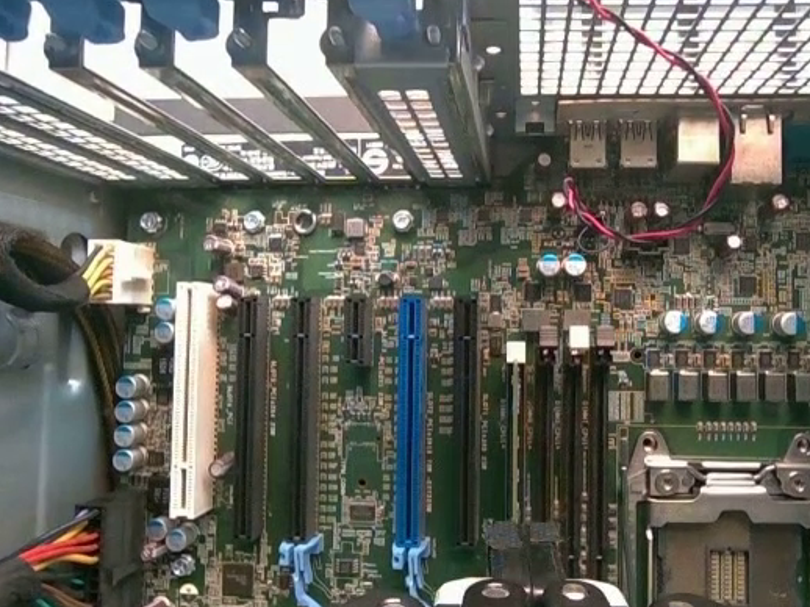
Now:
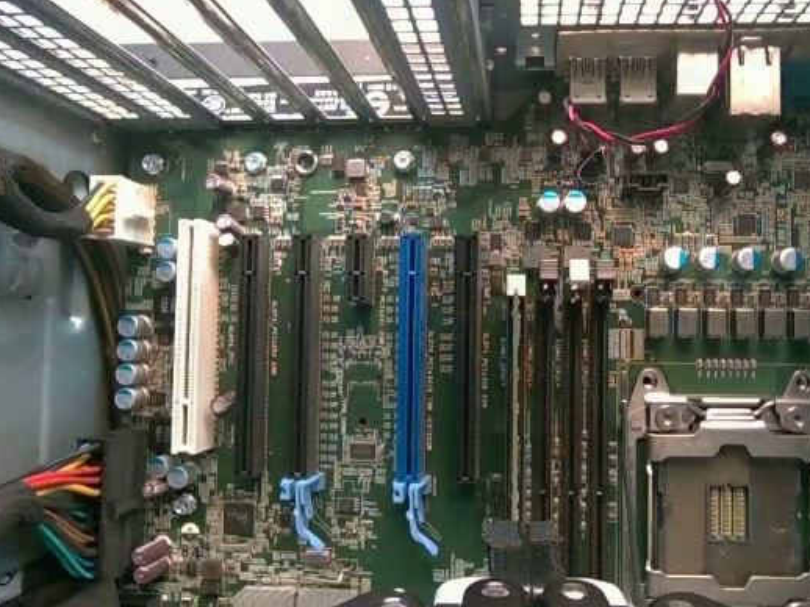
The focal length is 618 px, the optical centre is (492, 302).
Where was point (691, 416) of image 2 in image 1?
[692, 480]
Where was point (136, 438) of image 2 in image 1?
[135, 500]
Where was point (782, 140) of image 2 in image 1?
[783, 203]
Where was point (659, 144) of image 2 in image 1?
[659, 208]
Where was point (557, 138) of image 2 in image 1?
[557, 201]
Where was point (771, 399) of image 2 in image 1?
[772, 463]
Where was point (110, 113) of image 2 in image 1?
[108, 175]
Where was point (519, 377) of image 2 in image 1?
[519, 443]
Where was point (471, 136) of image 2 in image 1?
[470, 196]
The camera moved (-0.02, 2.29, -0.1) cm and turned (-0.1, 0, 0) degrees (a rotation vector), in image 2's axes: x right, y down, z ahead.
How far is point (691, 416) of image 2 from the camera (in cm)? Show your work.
Match in image 1: (692, 480)
Lens distortion: small
Corrected for the turn = (692, 480) rotated by (0.1, 0, 0) degrees = (692, 479)
Parallax in y = 479 − 416 = 63 px
Pixels from centre = 479 − 302 = 177 px
Depth = (focal length × move down − pixels from centre × move ahead) ÷ parallax = (618 × 2.29 − 177 × (-0.1)) ÷ 63 = (1415.22 − (-17.7)) ÷ 63 = 1432.92 ÷ 63 = 22.7 cm
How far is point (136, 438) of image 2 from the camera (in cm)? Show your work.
Match in image 1: (135, 500)
Lens distortion: small
Corrected for the turn = (135, 500) rotated by (0.1, 0, 0) degrees = (135, 499)
Parallax in y = 499 − 438 = 61 px
Pixels from centre = 499 − 302 = 197 px
Depth = (focal length × move down − pixels from centre × move ahead) ÷ parallax = (618 × 2.29 − 197 × (-0.1)) ÷ 61 = (1415.22 − (-19.7)) ÷ 61 = 1434.92 ÷ 61 = 23.5 cm
